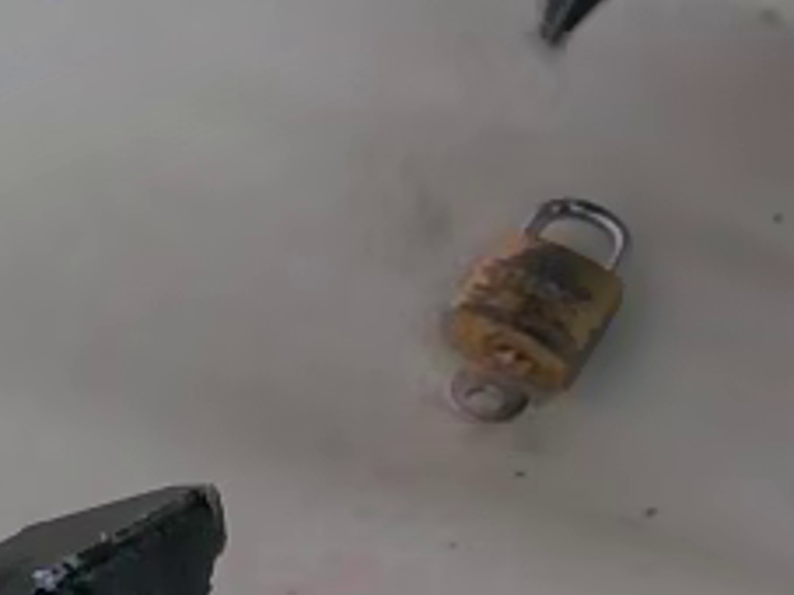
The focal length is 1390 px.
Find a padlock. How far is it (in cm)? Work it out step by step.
Pixel: (533, 313)
Endpoints: (474, 270), (593, 349)
Apparent size = √((593 − 474)² + (349 − 270)²) = 143 px
True size ≈ 2.3 cm
Distance = focal length × true size ÷ apparent size = 1390 × 2.3 ÷ 143 = 22.4 cm
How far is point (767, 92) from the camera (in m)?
0.284
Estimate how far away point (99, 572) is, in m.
0.079
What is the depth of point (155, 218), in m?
0.224
